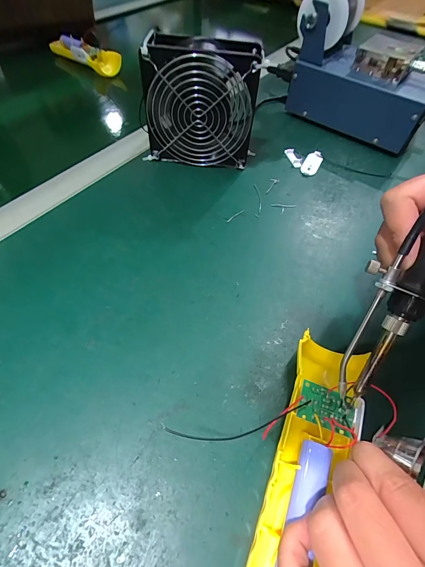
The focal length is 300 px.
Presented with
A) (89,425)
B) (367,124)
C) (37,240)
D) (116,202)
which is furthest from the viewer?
(367,124)

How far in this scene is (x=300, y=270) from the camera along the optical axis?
11.61 inches

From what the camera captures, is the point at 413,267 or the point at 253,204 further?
the point at 253,204

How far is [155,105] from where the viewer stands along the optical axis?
321 mm

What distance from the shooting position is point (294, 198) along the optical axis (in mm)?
351

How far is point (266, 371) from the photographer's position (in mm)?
237

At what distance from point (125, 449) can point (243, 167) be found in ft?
1.071

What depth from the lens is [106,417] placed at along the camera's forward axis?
0.691 ft

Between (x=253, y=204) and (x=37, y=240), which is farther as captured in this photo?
(x=253, y=204)

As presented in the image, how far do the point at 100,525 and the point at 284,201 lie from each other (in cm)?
33.2

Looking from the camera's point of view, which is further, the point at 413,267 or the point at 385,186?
the point at 385,186

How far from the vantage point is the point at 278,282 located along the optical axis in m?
0.286

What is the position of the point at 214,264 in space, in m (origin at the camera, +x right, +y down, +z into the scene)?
(0.002, -0.018, 0.292)

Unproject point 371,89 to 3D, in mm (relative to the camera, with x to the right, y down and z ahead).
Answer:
(198, -242, 371)

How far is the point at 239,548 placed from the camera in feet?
0.574

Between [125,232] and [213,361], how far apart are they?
0.166m

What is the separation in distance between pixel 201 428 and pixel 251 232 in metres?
0.198

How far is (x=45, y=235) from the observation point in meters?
0.295

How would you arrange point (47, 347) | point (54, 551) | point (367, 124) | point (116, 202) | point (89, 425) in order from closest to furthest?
point (54, 551) → point (89, 425) → point (47, 347) → point (116, 202) → point (367, 124)

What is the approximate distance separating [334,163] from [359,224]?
0.364 ft

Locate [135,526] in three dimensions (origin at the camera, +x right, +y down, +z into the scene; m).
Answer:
(-0.046, 0.146, 0.178)

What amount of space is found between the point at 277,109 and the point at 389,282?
401 millimetres

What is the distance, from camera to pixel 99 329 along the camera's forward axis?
9.82 inches
